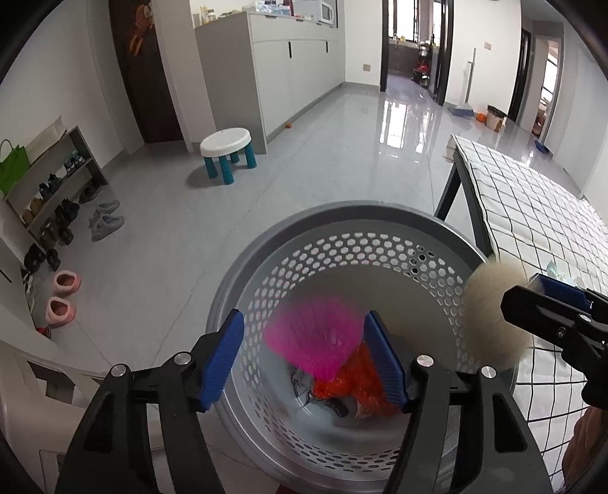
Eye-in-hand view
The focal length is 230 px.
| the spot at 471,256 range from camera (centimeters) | 18.6 |
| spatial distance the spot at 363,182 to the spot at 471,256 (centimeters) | 92.6 |
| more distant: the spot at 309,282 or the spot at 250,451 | spot at 309,282 |
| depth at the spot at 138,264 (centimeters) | 79.2 |
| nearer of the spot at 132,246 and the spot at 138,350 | spot at 138,350 |
